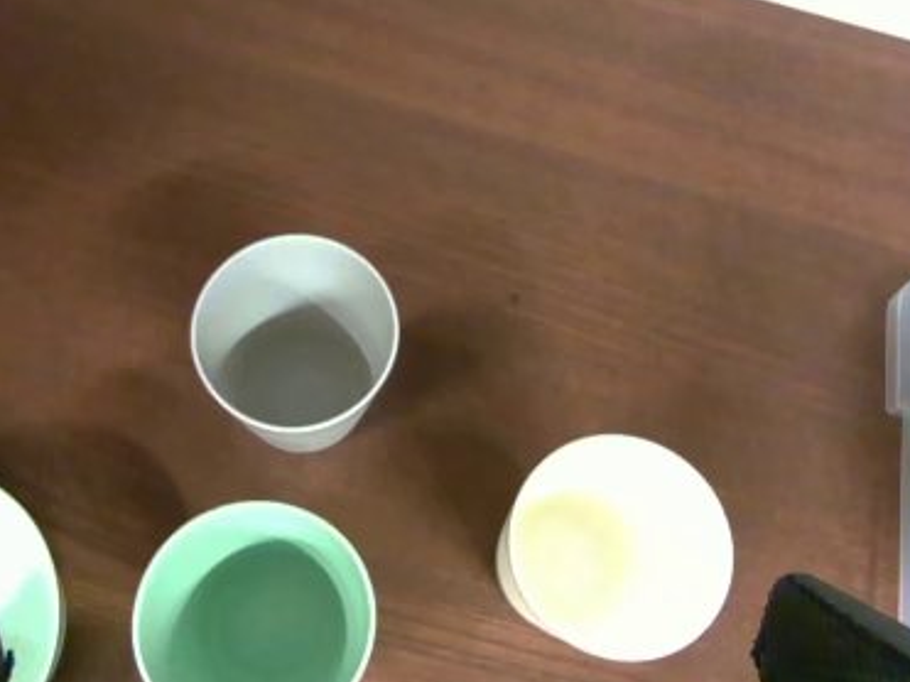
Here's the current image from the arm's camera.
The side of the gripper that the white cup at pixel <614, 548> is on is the right.
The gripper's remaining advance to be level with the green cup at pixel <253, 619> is 17.6cm.
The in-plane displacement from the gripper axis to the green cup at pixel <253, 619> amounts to 5.7cm left and 17.8cm down.
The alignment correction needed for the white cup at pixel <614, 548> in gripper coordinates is 9.8cm right and 16.2cm down.
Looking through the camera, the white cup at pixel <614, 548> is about 34.7cm away.
